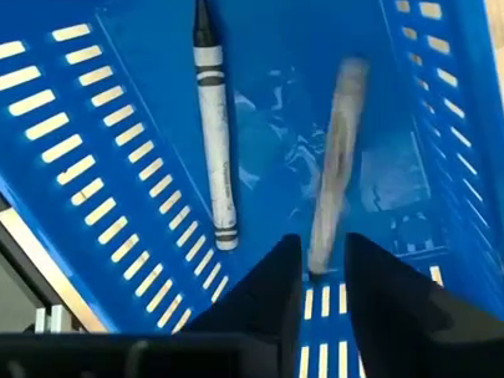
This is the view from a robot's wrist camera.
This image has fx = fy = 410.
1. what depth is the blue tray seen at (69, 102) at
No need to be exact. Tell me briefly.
About 11 centimeters from the camera.
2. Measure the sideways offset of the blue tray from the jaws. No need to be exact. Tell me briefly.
Estimate: 7 centimeters to the left.
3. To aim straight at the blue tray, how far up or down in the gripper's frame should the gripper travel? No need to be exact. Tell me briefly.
It's 4 centimeters up.
